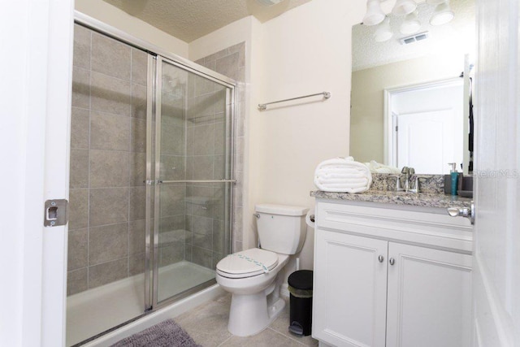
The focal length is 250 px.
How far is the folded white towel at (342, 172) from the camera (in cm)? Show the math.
Edges: (314, 175), (372, 176)
True size ≈ 31.8 cm
Size in pixels = √((372 - 314)² + (176 - 175)²) = 58 px
Distance from the camera = focal length · true size / size in pixels = 250 · 31.8 / 58 = 137.1 cm
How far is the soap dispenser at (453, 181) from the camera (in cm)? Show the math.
Edges: (452, 162), (455, 195)
True size ≈ 17.7 cm
Size in pixels = √((455 - 452)² + (195 - 162)²) = 33 px
Distance from the camera = focal length · true size / size in pixels = 250 · 17.7 / 33 = 134.1 cm
